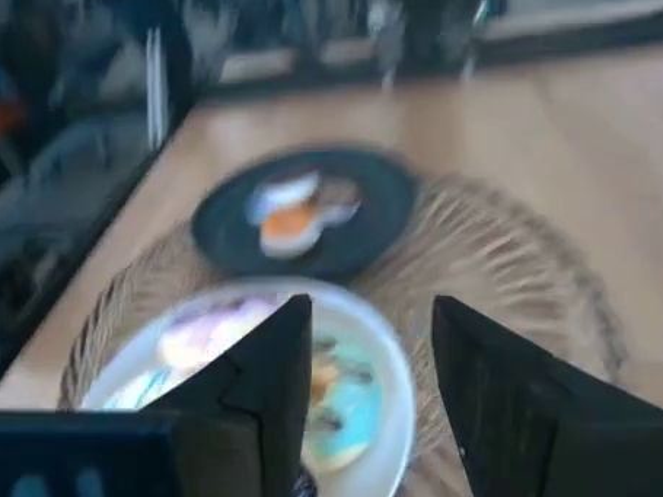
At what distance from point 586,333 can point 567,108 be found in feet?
1.07

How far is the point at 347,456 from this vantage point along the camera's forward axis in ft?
0.75

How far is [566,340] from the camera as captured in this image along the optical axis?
290 mm

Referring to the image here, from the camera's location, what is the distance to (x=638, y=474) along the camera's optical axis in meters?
0.05

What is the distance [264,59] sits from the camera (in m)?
0.74

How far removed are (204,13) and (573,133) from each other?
1.699 ft

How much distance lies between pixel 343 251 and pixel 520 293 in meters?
0.13

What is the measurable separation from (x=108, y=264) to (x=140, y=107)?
349 mm

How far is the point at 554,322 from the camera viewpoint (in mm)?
301

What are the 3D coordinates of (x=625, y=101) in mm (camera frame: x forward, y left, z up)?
(518, -318, 159)

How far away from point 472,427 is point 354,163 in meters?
0.39

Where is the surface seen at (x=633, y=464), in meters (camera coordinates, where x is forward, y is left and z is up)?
(0.047, -0.030, -0.021)

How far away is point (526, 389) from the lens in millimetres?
66

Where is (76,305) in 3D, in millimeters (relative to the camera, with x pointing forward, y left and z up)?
(390, 214, -47)

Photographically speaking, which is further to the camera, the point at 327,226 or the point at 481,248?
the point at 327,226

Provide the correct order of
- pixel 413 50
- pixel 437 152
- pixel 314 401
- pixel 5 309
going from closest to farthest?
pixel 314 401, pixel 5 309, pixel 437 152, pixel 413 50

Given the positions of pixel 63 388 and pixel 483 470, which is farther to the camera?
pixel 63 388

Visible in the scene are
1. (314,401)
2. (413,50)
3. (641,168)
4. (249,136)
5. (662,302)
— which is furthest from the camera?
(413,50)

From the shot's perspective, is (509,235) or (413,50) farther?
(413,50)

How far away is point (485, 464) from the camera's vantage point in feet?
0.26

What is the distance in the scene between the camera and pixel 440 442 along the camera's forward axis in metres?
0.25

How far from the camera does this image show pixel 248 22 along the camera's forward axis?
702 millimetres

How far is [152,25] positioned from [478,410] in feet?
2.25
